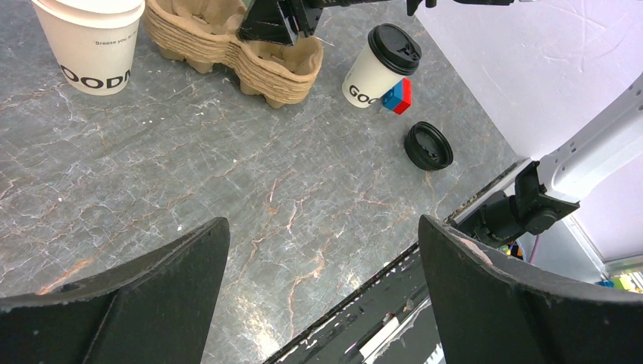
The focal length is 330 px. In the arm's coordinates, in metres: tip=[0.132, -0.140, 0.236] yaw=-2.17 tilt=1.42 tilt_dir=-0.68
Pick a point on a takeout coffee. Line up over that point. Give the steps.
Takeout coffee: at (379, 64)
Where the gripper would land: (218, 303)
Error right in the image ≈ 0.159 m
Error up in the image ≈ 0.327 m
Image right, in the arm's axes = (cos(yaw), sin(yaw)) = (cos(-2.17), sin(-2.17)) = (-0.564, -0.826)
Image up, in the arm's axes = (-sin(yaw), cos(yaw)) = (0.826, -0.564)
Move = error right × image right + error up × image up = 0.159 × (-0.564, -0.826) + 0.327 × (0.826, -0.564) = (0.180, -0.316) m
Goal = tip + move = (0.132, -0.140) + (0.180, -0.316) = (0.312, -0.456) m
Distance to move = √(0.180² + (-0.316)²) = 0.364 m
Lined up before the move (within 0.02 m)? 0.364 ≥ 0.02, so no
